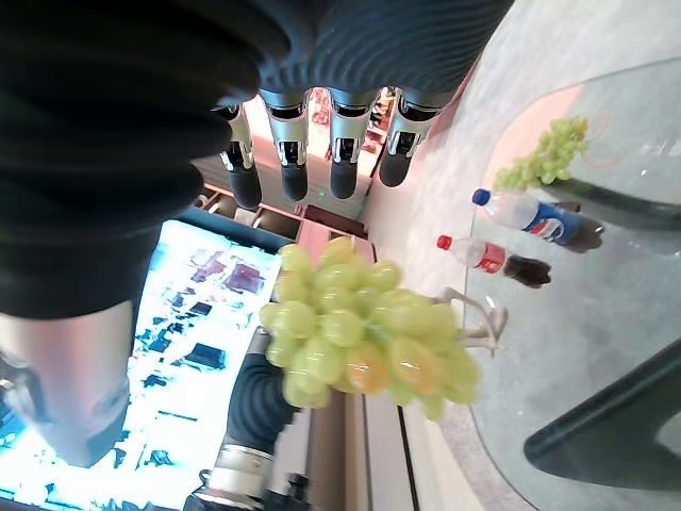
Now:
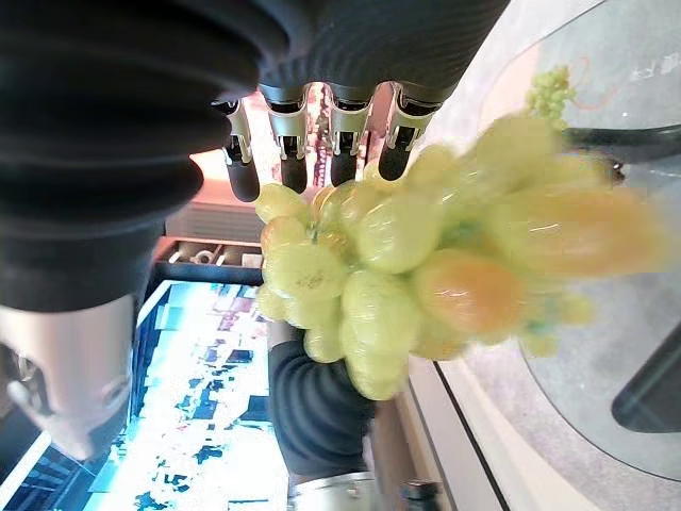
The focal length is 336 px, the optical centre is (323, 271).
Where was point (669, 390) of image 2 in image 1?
[586, 441]
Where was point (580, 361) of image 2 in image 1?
[517, 394]
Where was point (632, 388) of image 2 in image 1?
[554, 430]
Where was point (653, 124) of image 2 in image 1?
[654, 196]
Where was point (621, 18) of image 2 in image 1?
[659, 85]
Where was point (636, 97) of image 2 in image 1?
[647, 166]
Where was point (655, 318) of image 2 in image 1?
[594, 375]
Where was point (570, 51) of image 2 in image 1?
[603, 102]
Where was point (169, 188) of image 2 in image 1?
on the gripper
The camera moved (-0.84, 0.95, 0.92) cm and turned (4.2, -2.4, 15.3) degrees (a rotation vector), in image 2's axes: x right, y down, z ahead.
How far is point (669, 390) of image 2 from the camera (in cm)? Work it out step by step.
Same point in image 1: (586, 441)
Lens distortion: small
With the camera's turn undone = (586, 441) rotated by (-4.2, 2.4, -15.3) degrees = (661, 396)
Disparity in x = 661 - 669 = -8 px, too small to triangulate
Estimated depth ≈ 48.0 cm
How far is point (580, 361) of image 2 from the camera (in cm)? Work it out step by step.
Same point in image 1: (517, 394)
Lens distortion: small
With the camera's turn undone = (517, 394) rotated by (-4.2, 2.4, -15.3) degrees = (572, 365)
Disparity in x = 572 - 580 = -8 px, too small to triangulate
Estimated depth ≈ 63.3 cm
